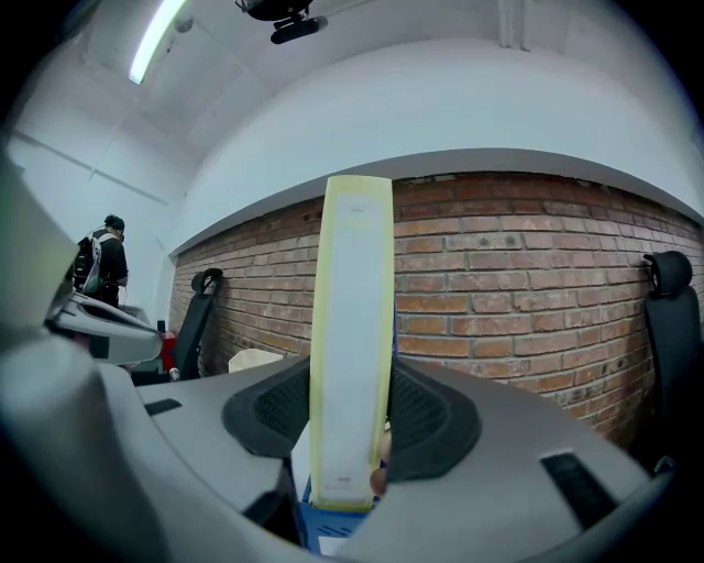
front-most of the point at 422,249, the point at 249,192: The point at 422,249
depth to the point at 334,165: 48.1 cm
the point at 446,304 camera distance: 41.8 cm
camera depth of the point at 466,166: 38.9 cm
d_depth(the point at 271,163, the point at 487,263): 25.2 cm
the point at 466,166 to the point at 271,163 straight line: 79.2 cm
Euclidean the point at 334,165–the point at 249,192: 47.0 cm
